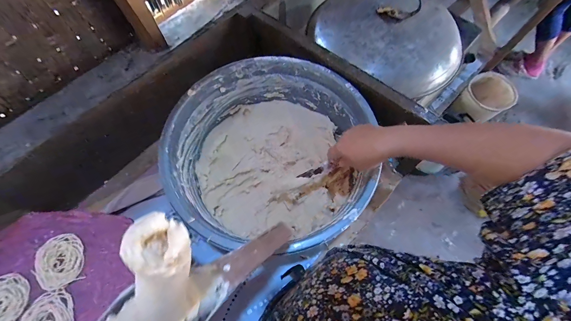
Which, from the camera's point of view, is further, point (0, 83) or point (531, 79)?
point (531, 79)

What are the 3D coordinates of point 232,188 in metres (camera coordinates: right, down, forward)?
(-0.119, 0.062, 0.592)

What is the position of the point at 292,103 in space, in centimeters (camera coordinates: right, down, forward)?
(1.7, -14.6, 66.8)

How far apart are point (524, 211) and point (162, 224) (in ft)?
1.005

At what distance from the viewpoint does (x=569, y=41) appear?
159.9 cm

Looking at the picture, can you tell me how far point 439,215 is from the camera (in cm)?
129.1

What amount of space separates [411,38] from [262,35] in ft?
1.334

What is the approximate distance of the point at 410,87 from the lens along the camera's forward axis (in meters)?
0.699

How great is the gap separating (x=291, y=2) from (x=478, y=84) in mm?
1181

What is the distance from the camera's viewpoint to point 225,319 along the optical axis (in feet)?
1.727

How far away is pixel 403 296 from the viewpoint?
0.770ft

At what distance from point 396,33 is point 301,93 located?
0.327 metres

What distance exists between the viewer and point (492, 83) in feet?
4.552

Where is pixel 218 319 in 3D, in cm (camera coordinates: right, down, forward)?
(-13.4, 31.9, 52.5)

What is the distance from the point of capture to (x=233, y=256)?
273 mm

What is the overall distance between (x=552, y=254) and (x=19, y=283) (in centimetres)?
60.6

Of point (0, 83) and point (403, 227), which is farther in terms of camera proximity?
point (403, 227)

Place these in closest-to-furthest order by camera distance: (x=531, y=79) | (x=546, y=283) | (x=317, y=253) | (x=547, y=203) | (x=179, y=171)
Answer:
(x=546, y=283) < (x=547, y=203) < (x=179, y=171) < (x=317, y=253) < (x=531, y=79)

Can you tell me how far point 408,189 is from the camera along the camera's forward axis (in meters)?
1.322

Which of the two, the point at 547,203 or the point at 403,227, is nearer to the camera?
the point at 547,203

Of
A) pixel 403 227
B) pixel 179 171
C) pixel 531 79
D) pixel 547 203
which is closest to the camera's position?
pixel 547 203

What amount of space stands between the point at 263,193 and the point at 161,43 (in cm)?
45.1

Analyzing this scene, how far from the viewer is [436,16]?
75.0 cm
